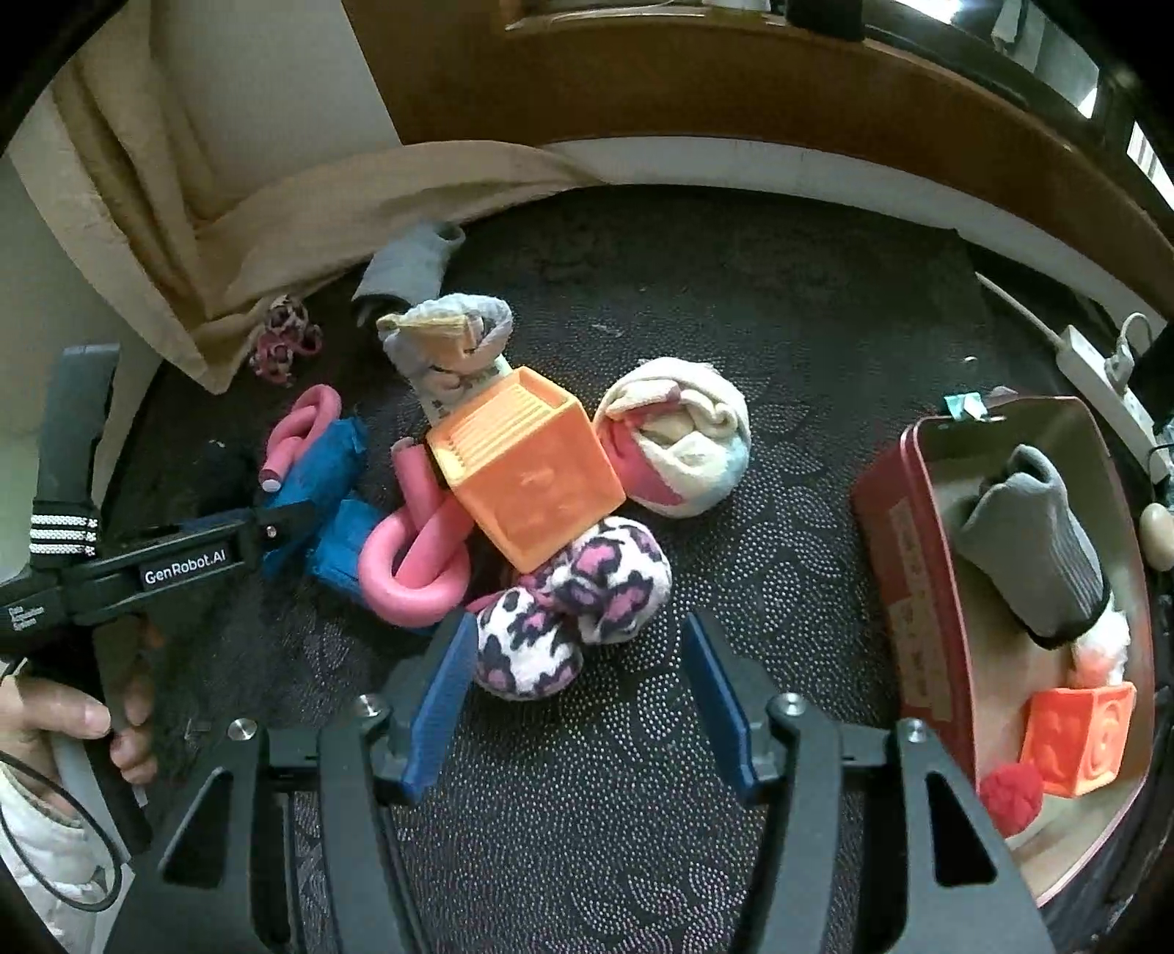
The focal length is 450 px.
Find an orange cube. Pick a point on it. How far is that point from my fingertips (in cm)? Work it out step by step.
Where the fingertips would meet: at (581, 625), depth: about 12.9 cm
Orange cube: at (519, 455), depth: about 15.1 cm
Ahead = object depth - fingertip depth = 15.1 - 12.9 = 2.2 cm
Right of the fingertips: about -2.1 cm
Down from the fingertips: about -5.2 cm
Total distance = sqrt(ahead^2 + right^2 + down^2) = sqrt(2.2^2 + (-2.1)^2 + (-5.2)^2) = 6.0 cm
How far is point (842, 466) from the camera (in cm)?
19.8
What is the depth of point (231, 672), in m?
0.204
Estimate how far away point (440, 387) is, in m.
0.181
